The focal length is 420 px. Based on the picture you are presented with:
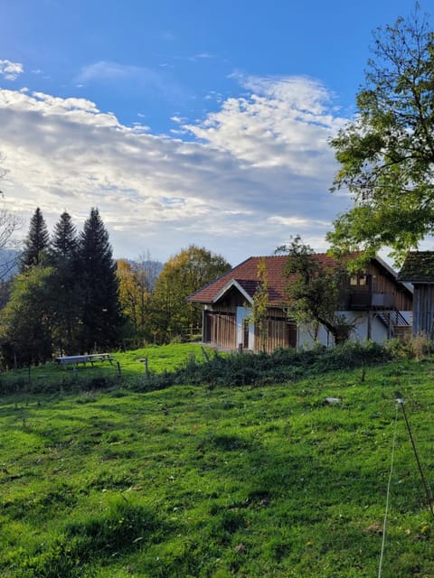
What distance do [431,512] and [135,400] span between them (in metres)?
9.13

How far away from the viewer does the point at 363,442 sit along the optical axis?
249 inches

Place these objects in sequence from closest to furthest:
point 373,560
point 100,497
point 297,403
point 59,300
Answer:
point 373,560
point 100,497
point 297,403
point 59,300

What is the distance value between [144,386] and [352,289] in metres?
15.5

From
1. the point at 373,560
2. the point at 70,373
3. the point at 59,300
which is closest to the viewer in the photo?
the point at 373,560

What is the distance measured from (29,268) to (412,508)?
4101 cm

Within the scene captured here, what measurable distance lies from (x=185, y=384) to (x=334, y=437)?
24.4 ft

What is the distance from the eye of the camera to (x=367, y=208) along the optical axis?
59.0ft

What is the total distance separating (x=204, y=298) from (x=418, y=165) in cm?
1659

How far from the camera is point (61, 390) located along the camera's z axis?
51.3ft

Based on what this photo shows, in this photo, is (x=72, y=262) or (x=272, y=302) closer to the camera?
(x=272, y=302)

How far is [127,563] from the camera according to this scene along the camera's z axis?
4.12m

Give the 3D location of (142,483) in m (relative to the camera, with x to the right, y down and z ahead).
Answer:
(-1.05, 2.75, 5.90)

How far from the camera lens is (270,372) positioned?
43.1ft

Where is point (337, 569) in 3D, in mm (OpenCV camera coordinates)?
(1062, 2470, 3676)

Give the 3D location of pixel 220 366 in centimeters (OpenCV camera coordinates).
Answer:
(11, 265, 1434)

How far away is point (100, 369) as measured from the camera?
20.9m

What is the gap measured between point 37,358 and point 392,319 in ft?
88.4

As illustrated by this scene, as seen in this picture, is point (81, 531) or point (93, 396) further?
point (93, 396)

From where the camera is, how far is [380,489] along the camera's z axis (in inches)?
193

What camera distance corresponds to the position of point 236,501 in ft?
16.7

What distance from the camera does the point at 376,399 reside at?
8570 mm

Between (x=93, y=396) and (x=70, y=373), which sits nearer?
(x=93, y=396)
